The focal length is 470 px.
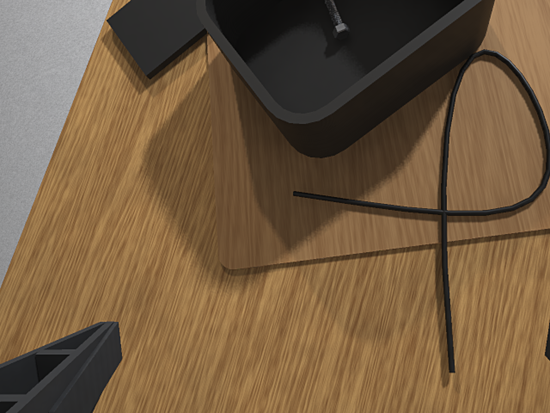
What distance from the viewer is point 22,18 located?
5.542 feet

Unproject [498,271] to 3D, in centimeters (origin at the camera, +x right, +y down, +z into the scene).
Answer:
(16.3, 4.7, 33.7)

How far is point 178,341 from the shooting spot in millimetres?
390

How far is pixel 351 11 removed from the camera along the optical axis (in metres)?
0.415

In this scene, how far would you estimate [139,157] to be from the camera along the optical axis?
444mm

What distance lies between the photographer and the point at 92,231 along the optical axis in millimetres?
438

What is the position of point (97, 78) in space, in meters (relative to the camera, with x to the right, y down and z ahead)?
(-0.178, -0.128, 0.480)

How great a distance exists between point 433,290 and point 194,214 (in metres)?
0.207

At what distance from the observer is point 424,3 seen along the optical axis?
39.8cm

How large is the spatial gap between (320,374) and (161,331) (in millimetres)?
138

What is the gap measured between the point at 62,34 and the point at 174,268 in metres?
1.507

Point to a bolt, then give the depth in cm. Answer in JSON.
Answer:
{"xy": [336, 19], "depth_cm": 40.6}

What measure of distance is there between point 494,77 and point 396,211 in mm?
134

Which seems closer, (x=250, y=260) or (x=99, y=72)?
(x=250, y=260)

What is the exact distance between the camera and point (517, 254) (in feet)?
1.104

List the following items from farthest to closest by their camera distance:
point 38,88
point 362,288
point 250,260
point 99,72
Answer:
point 38,88 → point 99,72 → point 250,260 → point 362,288

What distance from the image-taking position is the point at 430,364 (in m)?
0.335

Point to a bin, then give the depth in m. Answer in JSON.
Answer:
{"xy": [332, 64], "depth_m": 0.407}

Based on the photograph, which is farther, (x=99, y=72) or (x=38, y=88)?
(x=38, y=88)

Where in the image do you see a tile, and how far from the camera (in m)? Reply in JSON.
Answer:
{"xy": [157, 31], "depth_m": 0.461}
